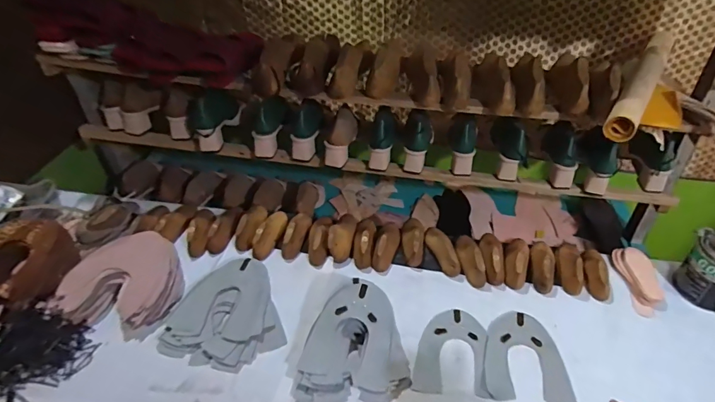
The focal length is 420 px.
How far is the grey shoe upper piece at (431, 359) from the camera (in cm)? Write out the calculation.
Edges: (440, 312), (440, 393)
Actual size ≈ 14.8 cm
Apparent size = 393 - 312 = 81 px
Depth = focal length · actual size / apparent size = 420 · 14.8 / 81 = 76.7 cm
